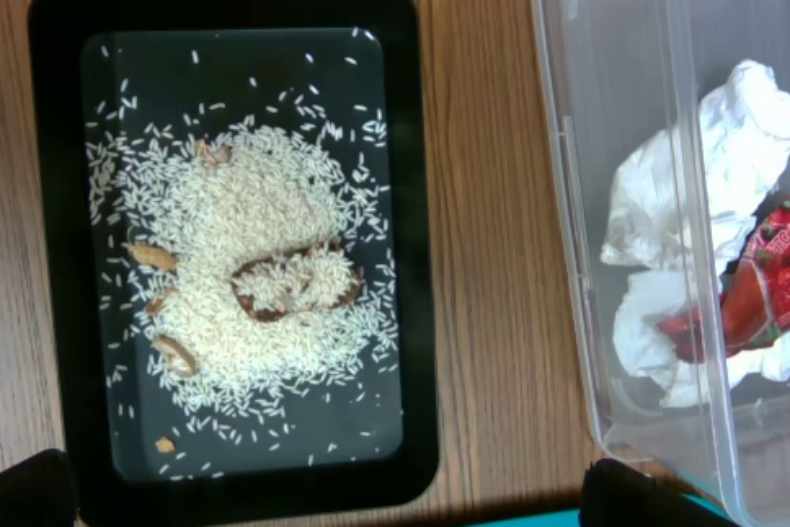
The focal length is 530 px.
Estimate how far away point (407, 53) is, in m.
0.303
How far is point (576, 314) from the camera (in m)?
0.325
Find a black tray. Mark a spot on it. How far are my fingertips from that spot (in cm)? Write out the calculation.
Where the fingertips would meet: at (326, 482), depth ≈ 9.5 cm
Black tray: at (270, 487), depth ≈ 30.4 cm
Ahead = object depth - fingertip depth = 30.4 - 9.5 = 20.9 cm
Right of the fingertips ≈ -3.5 cm
Down from the fingertips ≈ 7.7 cm
Total distance = √(ahead² + right² + down²) = √(20.9² + (-3.5)² + 7.7²) = 22.5 cm
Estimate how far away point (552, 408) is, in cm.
32.7
